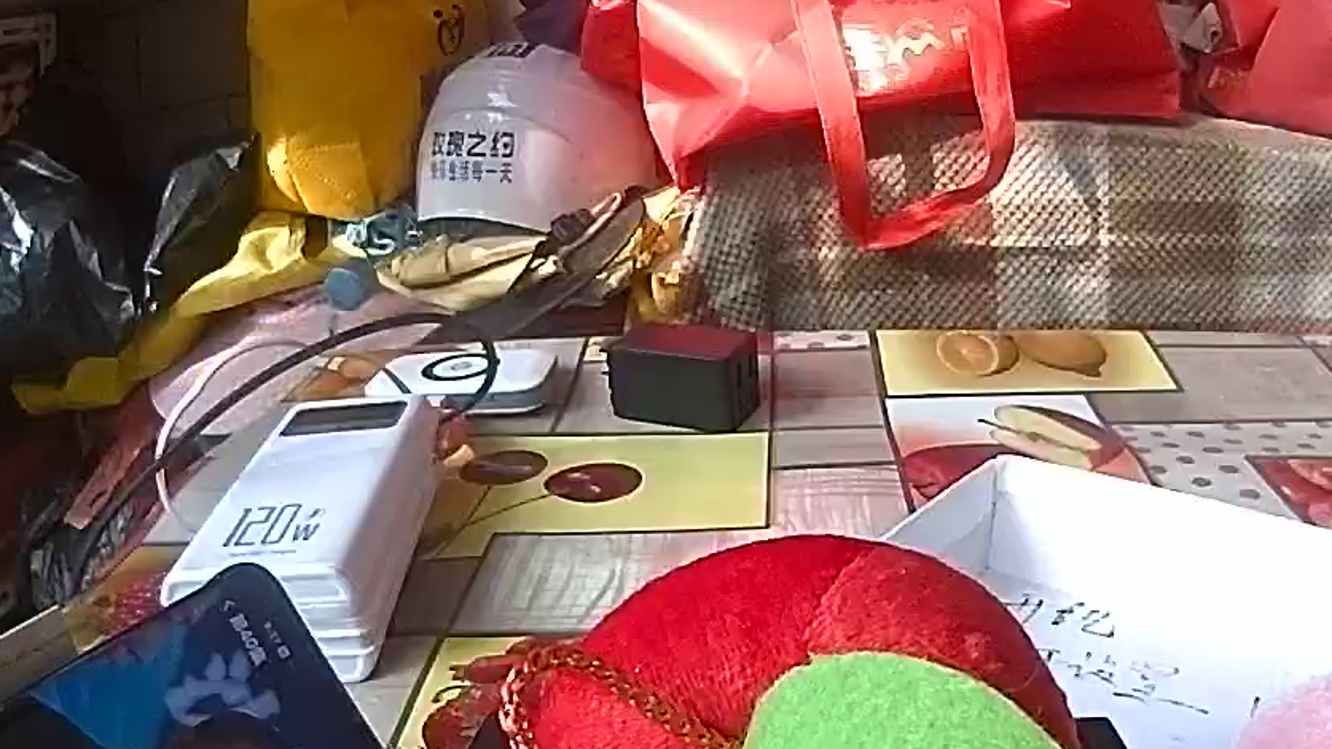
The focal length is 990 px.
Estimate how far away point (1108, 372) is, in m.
0.50
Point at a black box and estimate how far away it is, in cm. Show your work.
Position in the image: (668, 373)
Edge pixels: (610, 374), (759, 380)
Apparent size = √((759 − 610)² + (380 − 374)²) = 149 px
Actual size ≈ 7.2 cm
Depth = focal length × actual size ÷ apparent size = 990 × 7.2 ÷ 149 = 47.8 cm
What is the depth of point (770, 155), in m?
0.65
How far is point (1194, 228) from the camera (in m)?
0.64
